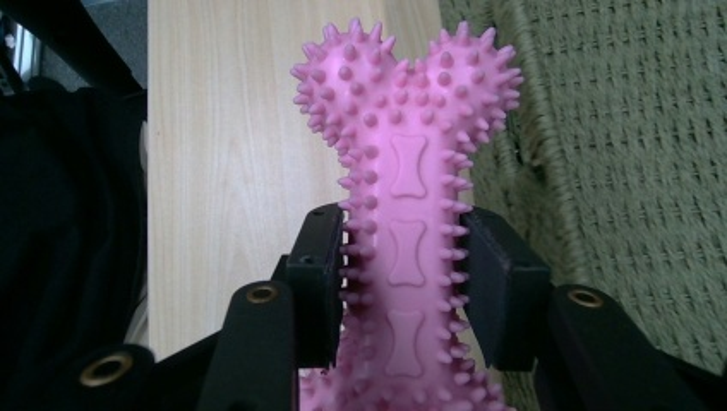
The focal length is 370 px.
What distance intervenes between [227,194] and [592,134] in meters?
0.256

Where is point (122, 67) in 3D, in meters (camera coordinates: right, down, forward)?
(-0.354, -0.203, 0.545)

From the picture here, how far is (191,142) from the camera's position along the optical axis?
11.20 inches

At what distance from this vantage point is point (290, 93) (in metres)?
0.284

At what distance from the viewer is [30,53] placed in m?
1.237

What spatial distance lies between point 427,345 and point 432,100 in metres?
0.050

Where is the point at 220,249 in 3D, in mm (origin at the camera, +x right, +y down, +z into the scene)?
(-101, 31, 263)

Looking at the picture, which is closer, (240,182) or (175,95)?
(240,182)

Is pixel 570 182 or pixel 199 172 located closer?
pixel 570 182

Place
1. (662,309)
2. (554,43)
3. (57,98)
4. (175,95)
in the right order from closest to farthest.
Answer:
(662,309), (554,43), (175,95), (57,98)

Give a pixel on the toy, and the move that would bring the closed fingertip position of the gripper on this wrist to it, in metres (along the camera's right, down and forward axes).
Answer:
(407, 180), offset (0.000, -0.012, -0.035)

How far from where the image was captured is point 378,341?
73mm

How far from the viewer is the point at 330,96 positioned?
0.262 feet

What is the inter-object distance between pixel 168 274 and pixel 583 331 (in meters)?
0.270

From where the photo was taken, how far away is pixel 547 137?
0.246 m

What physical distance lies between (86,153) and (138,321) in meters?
0.170

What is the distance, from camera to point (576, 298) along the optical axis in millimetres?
64

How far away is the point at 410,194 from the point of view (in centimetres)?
7.7
